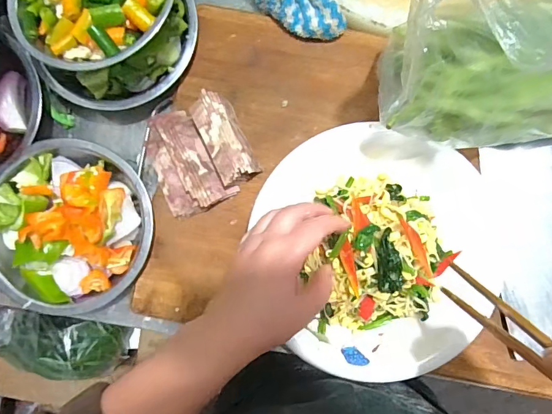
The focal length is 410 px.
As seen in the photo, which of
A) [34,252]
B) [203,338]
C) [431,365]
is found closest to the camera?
[203,338]

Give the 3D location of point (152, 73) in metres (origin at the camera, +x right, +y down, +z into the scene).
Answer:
(-0.127, -0.138, 0.438)

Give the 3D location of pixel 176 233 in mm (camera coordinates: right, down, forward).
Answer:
(-102, 27, 434)

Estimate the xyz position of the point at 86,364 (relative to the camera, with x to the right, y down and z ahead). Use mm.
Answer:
(-372, 312, 846)

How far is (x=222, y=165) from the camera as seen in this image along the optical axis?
0.402m

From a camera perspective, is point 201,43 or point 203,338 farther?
point 201,43

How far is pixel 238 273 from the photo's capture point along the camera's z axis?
0.992ft

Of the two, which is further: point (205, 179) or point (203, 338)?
point (205, 179)

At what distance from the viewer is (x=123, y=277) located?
0.419m

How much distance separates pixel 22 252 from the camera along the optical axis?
421 millimetres

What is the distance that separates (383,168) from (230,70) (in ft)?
0.631

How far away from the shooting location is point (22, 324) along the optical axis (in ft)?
2.712

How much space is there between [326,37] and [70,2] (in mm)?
235

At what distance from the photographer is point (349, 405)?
0.297 metres

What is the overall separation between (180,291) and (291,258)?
182 millimetres

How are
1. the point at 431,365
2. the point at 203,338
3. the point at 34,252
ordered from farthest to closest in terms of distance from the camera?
the point at 34,252 → the point at 431,365 → the point at 203,338

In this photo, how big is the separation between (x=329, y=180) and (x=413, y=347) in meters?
0.177

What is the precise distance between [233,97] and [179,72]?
0.192 ft

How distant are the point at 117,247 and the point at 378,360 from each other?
0.282 meters

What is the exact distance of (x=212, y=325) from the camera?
0.294 m

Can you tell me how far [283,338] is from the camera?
0.307m

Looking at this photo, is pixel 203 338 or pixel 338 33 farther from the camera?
pixel 338 33

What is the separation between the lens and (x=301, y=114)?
43.2 centimetres
